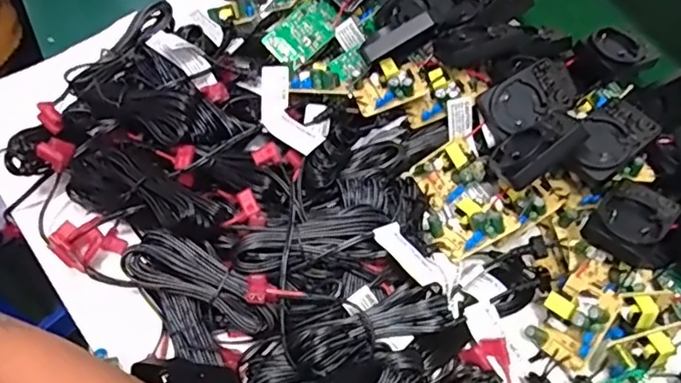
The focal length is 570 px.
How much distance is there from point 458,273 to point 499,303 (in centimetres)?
3.0

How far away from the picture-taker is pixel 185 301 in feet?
1.094

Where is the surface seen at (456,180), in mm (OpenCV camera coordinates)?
(81, -7, 398)

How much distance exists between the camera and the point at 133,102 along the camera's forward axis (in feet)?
1.255

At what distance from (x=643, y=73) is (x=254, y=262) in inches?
13.11

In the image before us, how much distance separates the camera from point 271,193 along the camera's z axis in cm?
37.8

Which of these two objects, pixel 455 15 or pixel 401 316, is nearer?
pixel 401 316

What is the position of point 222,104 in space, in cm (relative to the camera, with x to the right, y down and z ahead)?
(-8.3, -6.1, 40.2)

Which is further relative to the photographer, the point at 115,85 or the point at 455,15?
the point at 455,15

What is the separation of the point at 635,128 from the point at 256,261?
0.257 meters

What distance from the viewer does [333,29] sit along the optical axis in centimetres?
45.5

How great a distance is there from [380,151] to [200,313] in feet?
0.517

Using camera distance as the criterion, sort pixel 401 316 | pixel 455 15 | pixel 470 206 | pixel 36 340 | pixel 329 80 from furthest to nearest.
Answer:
pixel 455 15 > pixel 329 80 > pixel 470 206 > pixel 401 316 > pixel 36 340

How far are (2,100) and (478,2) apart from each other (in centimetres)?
39.5

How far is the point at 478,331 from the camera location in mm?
344

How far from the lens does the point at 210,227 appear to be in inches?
13.20

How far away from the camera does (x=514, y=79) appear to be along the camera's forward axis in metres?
0.393

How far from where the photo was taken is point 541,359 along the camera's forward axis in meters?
0.352

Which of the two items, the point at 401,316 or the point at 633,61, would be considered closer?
the point at 401,316

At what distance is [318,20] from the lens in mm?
452

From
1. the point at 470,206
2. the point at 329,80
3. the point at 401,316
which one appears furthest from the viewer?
the point at 329,80

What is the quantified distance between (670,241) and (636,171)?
5.0 cm

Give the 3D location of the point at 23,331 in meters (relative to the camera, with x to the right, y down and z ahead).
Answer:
(-0.146, 0.065, 0.264)
